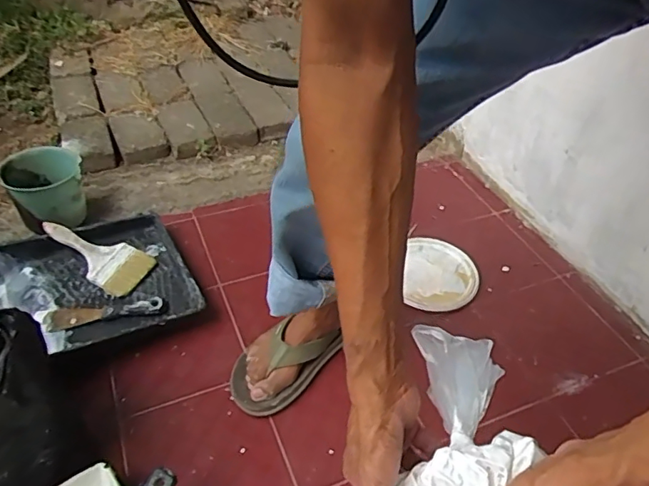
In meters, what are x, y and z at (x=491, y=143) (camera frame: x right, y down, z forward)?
(0.380, -0.226, 1.212)

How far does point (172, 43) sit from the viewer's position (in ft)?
5.402

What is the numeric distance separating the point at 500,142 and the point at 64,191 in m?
0.901

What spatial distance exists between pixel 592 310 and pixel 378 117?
2.688 ft

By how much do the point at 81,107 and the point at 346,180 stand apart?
1268 mm

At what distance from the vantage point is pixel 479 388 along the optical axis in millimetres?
420

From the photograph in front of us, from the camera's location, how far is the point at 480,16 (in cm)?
39.2

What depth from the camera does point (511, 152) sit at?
1.151m

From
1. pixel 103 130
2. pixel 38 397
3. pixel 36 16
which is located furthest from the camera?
pixel 36 16

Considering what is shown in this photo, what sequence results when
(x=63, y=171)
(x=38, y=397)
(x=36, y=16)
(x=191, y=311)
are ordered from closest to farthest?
1. (x=38, y=397)
2. (x=191, y=311)
3. (x=63, y=171)
4. (x=36, y=16)

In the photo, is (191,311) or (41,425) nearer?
(41,425)

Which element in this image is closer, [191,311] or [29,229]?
[191,311]

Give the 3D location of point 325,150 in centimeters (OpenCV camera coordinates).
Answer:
(0.1, -5.6, 32.2)

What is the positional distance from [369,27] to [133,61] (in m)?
1.476

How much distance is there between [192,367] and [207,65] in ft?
3.388

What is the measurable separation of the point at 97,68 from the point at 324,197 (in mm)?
1456

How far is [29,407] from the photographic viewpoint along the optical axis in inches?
22.74

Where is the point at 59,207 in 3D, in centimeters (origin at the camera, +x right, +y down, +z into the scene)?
(-48.4, -6.6, 97.6)

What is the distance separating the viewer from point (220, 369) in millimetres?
830

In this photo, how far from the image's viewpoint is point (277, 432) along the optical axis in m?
0.762

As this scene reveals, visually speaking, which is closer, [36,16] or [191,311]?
[191,311]

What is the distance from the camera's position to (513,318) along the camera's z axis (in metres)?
0.940

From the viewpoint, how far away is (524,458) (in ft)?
1.157
